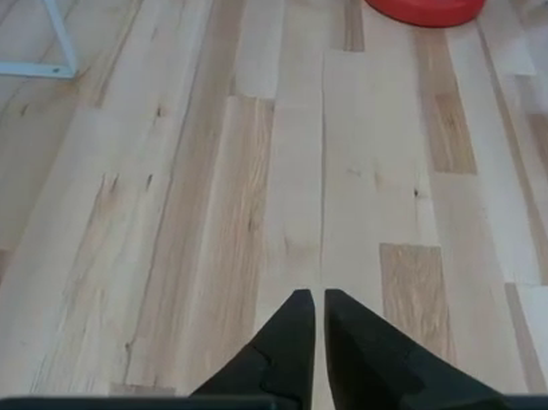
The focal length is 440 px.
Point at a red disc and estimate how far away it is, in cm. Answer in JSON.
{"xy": [429, 6], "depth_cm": 46.4}
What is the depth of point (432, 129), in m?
0.395
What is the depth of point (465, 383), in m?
0.062
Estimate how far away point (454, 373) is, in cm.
6.5
